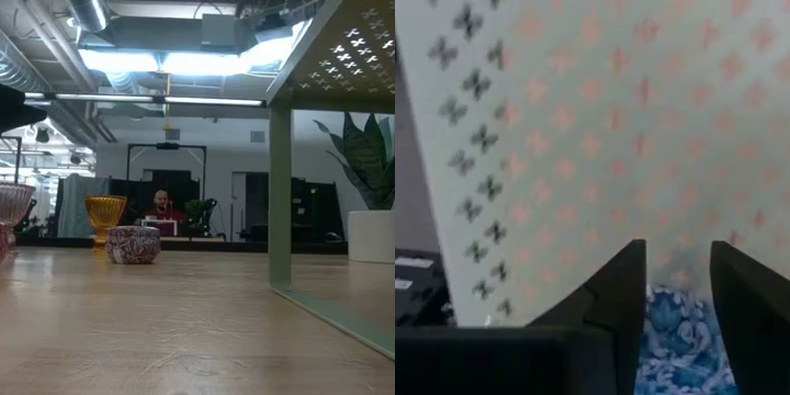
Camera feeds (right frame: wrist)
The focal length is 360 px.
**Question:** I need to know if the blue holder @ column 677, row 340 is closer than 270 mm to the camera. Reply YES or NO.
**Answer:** YES

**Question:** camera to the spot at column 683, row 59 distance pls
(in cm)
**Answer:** 9.6 cm

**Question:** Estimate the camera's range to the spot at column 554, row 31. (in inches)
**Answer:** 3.9 in

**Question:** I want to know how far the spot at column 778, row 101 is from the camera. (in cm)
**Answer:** 9.6 cm

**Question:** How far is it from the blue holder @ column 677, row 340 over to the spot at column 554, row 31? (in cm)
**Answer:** 10.6 cm

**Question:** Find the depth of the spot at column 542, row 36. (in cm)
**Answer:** 10.0 cm

